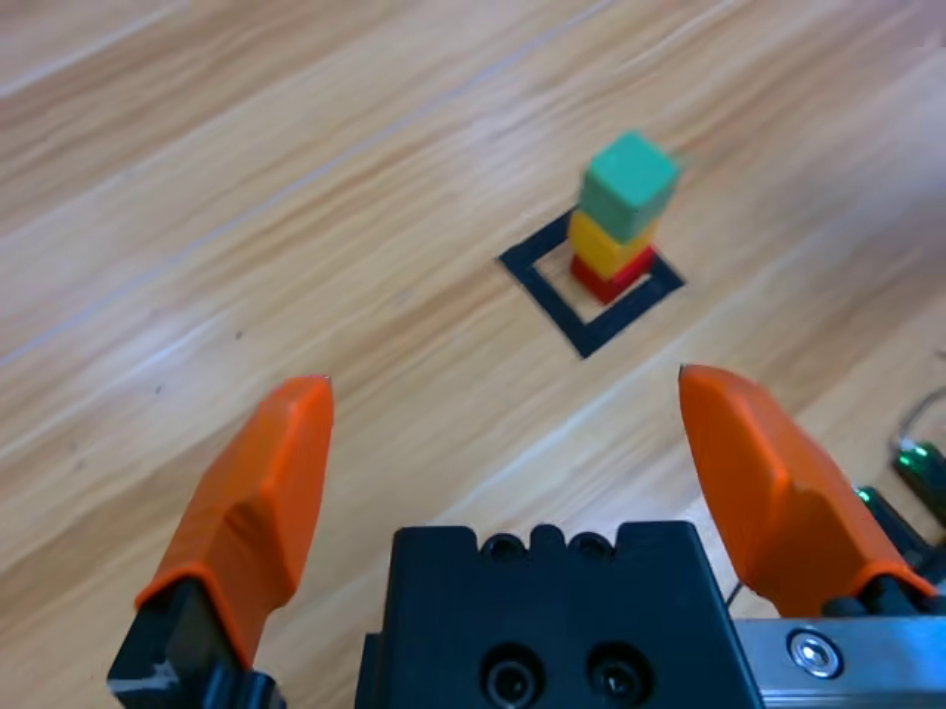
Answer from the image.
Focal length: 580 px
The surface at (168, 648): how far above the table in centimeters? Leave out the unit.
31.5
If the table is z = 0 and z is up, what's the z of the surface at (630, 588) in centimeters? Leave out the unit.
31.4
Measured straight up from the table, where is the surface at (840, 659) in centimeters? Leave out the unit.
31.3
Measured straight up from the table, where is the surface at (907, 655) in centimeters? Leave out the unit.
31.3
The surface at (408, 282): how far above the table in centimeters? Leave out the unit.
0.0
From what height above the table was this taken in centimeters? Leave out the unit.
39.2
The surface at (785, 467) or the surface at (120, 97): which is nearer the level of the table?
surface at (120, 97)
